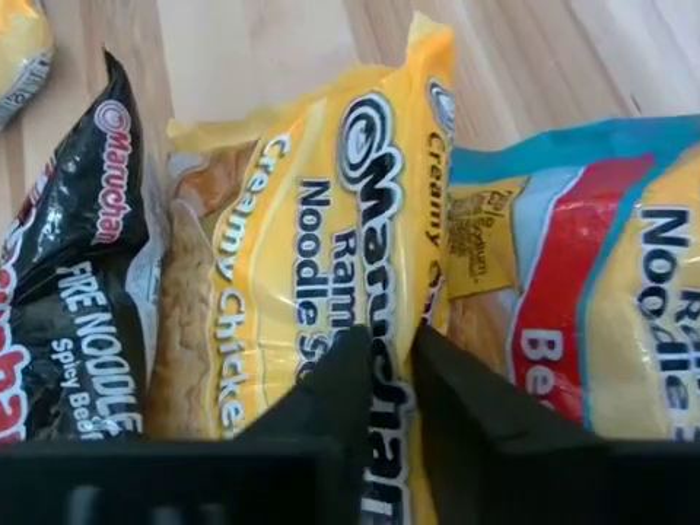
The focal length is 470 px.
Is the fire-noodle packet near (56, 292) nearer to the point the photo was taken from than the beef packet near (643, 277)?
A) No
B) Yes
A)
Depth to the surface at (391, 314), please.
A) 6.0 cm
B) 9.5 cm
B)
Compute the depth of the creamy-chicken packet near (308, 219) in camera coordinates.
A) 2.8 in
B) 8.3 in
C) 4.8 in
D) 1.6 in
C)
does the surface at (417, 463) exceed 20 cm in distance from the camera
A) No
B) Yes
A)
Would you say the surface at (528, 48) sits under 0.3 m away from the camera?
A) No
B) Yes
B)
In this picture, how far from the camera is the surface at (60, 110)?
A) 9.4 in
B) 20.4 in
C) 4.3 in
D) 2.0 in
A)
